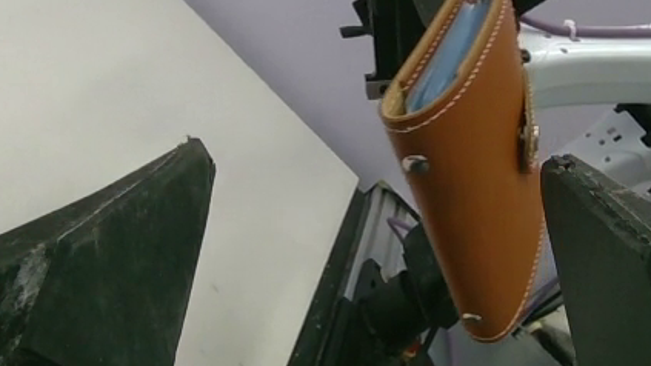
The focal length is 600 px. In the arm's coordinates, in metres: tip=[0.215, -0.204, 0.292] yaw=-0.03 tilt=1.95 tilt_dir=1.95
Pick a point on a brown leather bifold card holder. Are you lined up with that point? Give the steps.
Brown leather bifold card holder: at (464, 140)
Where the gripper would land if lowered straight down: (375, 169)
Gap right in the image ≈ 0.016 m
Gap up in the image ≈ 0.014 m
Image right, in the arm's axes = (cos(yaw), sin(yaw)) = (cos(-0.03), sin(-0.03)) = (1.000, -0.030)
Image up, in the arm's axes = (-sin(yaw), cos(yaw)) = (0.030, 1.000)
Move = gap right × image right + gap up × image up = 0.016 × (1.000, -0.030) + 0.014 × (0.030, 1.000) = (0.016, 0.014) m
New position = tip + move = (0.215, -0.204) + (0.016, 0.014) = (0.231, -0.190) m
Length of the move = √(0.016² + 0.014²) = 0.021 m
Lined up (within 0.02 m)? 0.021 ≥ 0.02, so no
